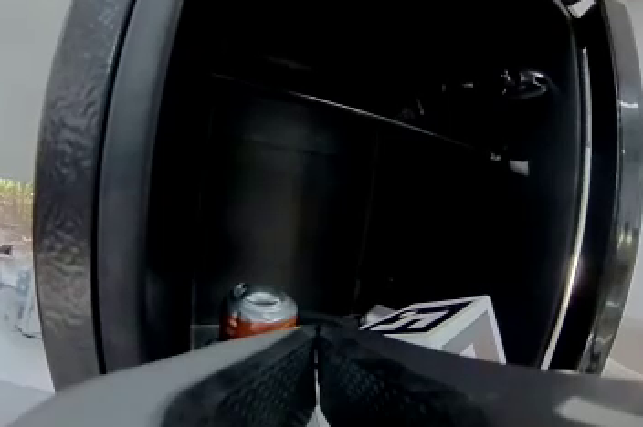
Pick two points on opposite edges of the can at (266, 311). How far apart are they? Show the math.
Physical size ≈ 5.7 cm
Opposite edges: (225, 311), (296, 311)
Size in pixels = 296 - 225 = 71 px
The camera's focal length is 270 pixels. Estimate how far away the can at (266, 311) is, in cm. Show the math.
Distance = focal length * physical size / size in pixels = 270 * 5.7 / 71 = 21.7 cm
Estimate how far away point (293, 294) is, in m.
0.433
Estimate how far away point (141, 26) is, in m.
0.066
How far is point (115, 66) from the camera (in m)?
0.066
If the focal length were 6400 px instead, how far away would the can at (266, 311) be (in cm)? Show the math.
Distance = focal length * physical size / size in pixels = 6400 * 5.7 / 71 = 513.8 cm
